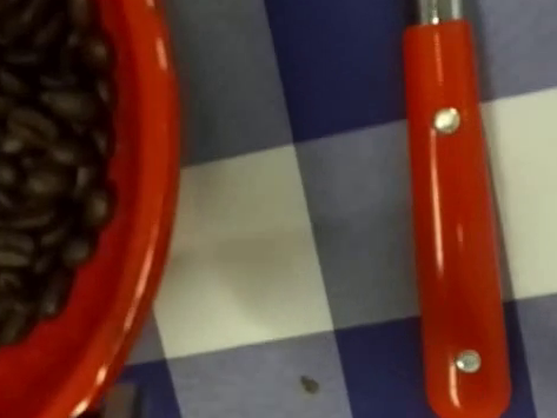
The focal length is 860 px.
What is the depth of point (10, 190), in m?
0.186
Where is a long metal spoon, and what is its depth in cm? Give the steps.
Pixel: (452, 174)
Endpoints: (409, 164), (488, 157)
Size in the image = √((488 - 409)² + (164 - 157)²) = 79 px
Physical size ≈ 1.6 cm
Distance from the camera = focal length × physical size / size in the image = 860 × 1.6 / 79 = 17.4 cm
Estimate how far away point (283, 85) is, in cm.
19.0
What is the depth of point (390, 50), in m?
0.184
